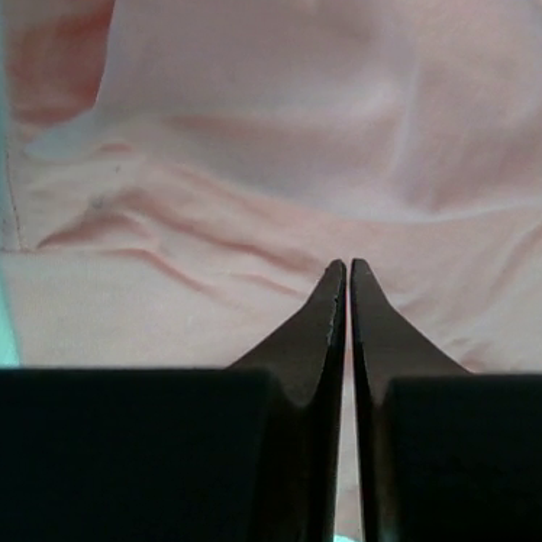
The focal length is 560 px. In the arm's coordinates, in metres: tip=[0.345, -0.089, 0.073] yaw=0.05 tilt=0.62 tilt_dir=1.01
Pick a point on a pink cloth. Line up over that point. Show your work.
Pink cloth: at (507, 78)
Spot straight below the gripper: (288, 200)
Offset right in the image ≈ 0.084 m
Offset up in the image ≈ 0.036 m
Image right, in the arm's axes = (cos(yaw), sin(yaw)) = (cos(0.05), sin(0.05)) = (0.999, 0.050)
Image up, in the arm's axes = (-sin(yaw), cos(yaw)) = (-0.050, 0.999)
Move = offset right · image right + offset up · image up = 0.084 · (0.999, 0.050) + 0.036 · (-0.050, 0.999) = (0.082, 0.040) m
New position = tip + move = (0.345, -0.089) + (0.082, 0.040) = (0.427, -0.049) m
Distance to move = √(0.082² + 0.040²) = 0.091 m
Lined up to begin with (within 0.02 m)? 0.091 ≥ 0.02, so no
